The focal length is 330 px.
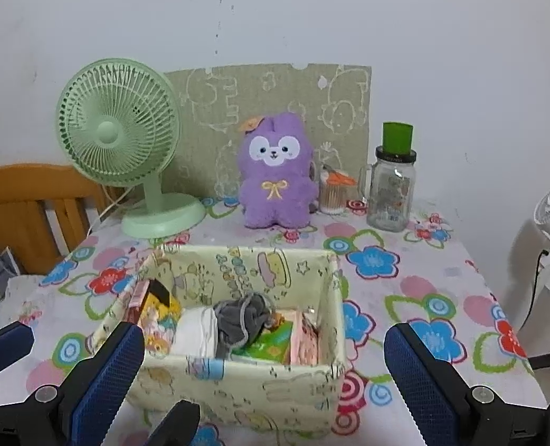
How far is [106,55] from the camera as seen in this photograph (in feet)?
1.897

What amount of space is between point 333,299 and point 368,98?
47.1 centimetres

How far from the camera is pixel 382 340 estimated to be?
0.335m

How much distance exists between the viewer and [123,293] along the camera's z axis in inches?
10.67

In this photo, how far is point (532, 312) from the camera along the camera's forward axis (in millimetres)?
803

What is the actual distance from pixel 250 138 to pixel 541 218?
0.640 m

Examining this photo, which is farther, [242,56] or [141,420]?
[242,56]

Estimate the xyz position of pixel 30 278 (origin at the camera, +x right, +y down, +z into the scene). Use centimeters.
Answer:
(-56.6, 12.2, 59.0)

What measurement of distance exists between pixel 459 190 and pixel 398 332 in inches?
26.59

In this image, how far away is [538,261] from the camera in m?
0.542

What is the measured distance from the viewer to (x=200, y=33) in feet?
1.826

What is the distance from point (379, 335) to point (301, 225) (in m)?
0.270

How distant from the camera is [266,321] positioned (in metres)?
0.314

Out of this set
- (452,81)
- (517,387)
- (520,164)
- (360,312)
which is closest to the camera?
(517,387)

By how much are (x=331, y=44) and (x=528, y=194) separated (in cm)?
59.0

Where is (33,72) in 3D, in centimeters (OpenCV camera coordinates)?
(-60.4, -39.2, 58.9)

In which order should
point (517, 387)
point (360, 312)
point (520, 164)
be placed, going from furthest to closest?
point (520, 164), point (360, 312), point (517, 387)

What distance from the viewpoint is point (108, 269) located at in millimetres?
473

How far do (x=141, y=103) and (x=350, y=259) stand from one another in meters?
0.389

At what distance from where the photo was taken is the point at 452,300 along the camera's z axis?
1.264 feet

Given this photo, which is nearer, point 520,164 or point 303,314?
point 303,314

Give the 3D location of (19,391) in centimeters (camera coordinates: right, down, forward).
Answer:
(-29.3, 19.2, 24.9)

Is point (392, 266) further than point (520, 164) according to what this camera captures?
No
